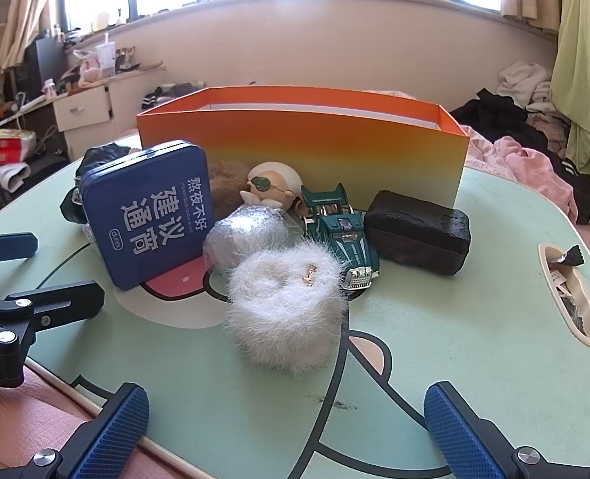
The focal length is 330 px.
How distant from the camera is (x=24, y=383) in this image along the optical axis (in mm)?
91

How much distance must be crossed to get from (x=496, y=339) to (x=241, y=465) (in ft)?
0.44

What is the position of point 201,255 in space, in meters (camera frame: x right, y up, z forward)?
(-0.051, -0.008, 0.175)

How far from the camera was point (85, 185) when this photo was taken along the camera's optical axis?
0.382 ft

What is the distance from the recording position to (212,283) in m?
0.16

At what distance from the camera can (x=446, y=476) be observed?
0.281ft

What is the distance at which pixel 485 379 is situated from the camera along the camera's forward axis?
11.9 centimetres

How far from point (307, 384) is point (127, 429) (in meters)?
0.07

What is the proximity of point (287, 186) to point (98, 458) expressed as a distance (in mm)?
170

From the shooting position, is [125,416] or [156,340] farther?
[156,340]

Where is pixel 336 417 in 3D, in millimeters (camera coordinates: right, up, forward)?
(16, -65, 107)

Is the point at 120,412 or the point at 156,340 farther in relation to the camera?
the point at 156,340

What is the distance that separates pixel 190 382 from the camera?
11.4 centimetres

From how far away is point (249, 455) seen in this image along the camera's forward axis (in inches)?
3.62

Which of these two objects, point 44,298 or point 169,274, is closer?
point 44,298

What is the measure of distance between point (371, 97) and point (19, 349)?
33.0cm

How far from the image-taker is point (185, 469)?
82 mm
